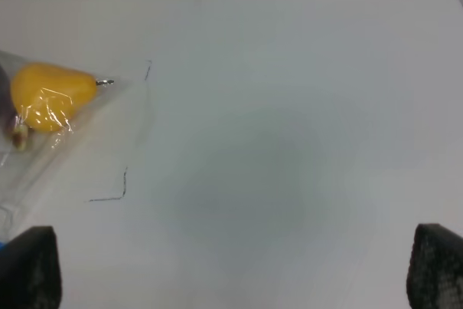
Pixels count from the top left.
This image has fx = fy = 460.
Laterally, the yellow pear lies away from the gripper tips by 18.1 centimetres to the left.
The image puts the yellow pear at a depth of 49.7 centimetres.
